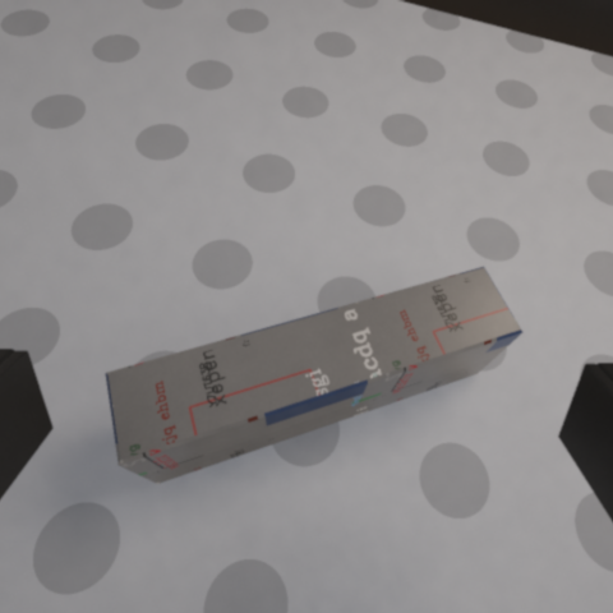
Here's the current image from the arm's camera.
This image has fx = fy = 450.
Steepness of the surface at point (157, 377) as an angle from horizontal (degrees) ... 0
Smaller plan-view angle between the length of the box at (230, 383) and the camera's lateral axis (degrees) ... 18
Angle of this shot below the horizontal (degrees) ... 62
